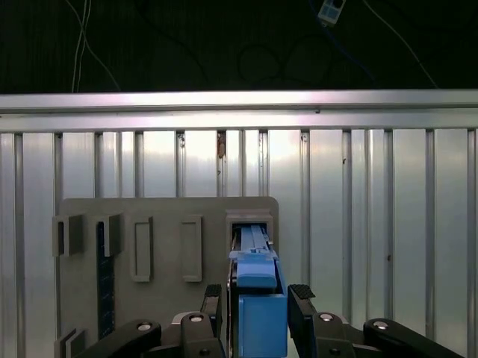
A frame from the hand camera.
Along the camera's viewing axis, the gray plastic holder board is 279 millimetres out.
